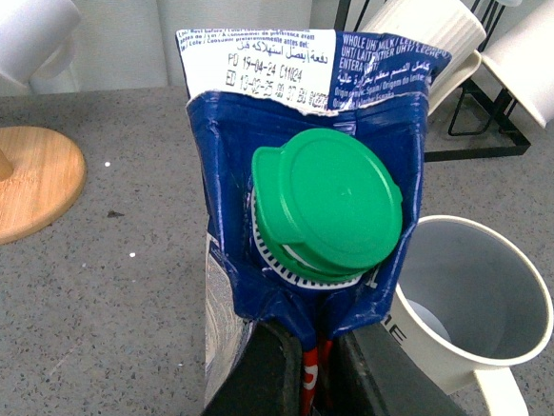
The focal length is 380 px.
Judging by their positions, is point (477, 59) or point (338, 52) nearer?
point (338, 52)

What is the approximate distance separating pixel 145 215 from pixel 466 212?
288mm

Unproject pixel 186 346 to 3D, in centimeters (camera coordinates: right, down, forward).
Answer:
(-6.0, 9.1, 24.6)

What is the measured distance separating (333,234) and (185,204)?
0.886ft

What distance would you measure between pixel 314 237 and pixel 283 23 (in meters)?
0.408

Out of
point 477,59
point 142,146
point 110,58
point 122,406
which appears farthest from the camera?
point 110,58

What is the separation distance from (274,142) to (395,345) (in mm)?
47

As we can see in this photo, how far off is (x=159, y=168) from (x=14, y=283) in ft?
0.482

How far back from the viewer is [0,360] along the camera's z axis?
22.8cm

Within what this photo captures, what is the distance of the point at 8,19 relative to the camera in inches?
8.85

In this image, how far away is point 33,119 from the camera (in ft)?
1.231

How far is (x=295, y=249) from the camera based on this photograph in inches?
2.74

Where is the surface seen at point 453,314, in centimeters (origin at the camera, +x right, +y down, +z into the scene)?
(11.6, 7.0, 24.8)

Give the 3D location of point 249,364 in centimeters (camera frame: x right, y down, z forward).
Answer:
(-0.5, 2.7, 6.5)

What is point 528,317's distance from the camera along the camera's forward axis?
191mm

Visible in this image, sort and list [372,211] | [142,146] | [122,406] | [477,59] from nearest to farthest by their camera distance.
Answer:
[372,211], [122,406], [477,59], [142,146]

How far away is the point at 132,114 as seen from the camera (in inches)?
15.62

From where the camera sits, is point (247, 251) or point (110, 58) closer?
point (247, 251)

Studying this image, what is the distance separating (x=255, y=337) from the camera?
0.073 meters

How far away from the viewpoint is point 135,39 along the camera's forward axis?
38.6 cm

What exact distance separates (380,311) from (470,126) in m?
0.437

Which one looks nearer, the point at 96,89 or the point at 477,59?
the point at 477,59

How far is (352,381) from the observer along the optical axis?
0.069m
